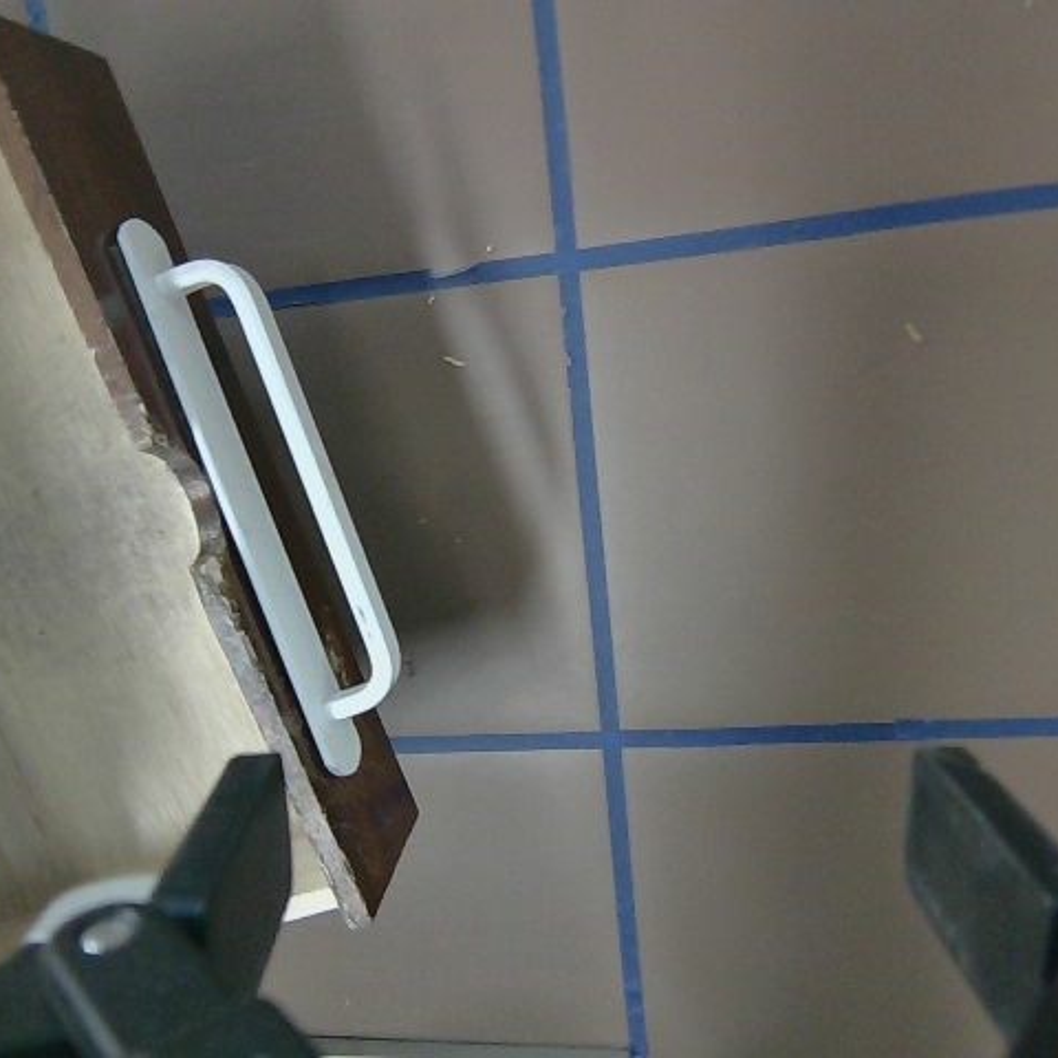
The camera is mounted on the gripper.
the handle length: 6.4 in
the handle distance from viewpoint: 13.3 in
